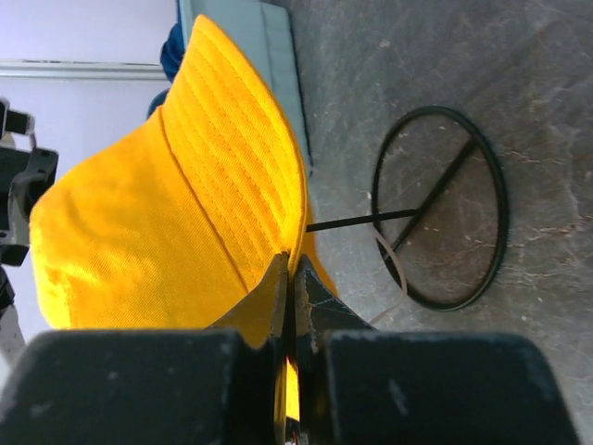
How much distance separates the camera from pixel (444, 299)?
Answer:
25.2 centimetres
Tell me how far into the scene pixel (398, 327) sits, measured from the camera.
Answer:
31.2 centimetres
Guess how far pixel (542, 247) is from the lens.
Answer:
17.8 centimetres
